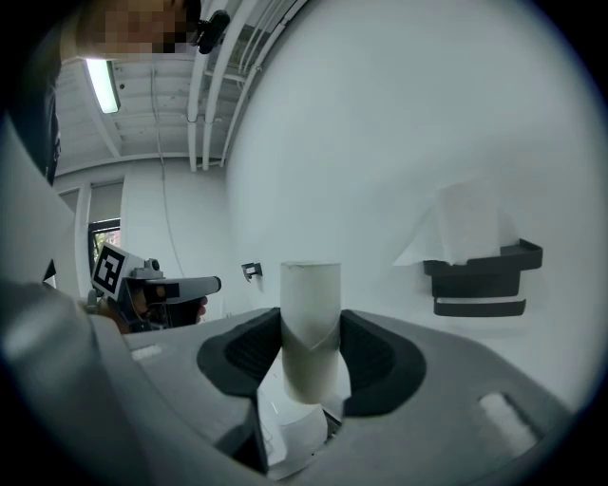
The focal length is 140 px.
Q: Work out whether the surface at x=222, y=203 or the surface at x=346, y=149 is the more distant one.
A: the surface at x=222, y=203
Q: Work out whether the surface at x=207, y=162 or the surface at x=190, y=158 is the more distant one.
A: the surface at x=207, y=162
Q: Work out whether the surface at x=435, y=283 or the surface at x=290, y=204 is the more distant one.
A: the surface at x=290, y=204
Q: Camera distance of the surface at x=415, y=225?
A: 244 mm
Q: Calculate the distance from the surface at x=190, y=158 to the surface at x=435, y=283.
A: 2506 mm
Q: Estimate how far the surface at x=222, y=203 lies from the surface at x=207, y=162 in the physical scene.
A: 657 mm
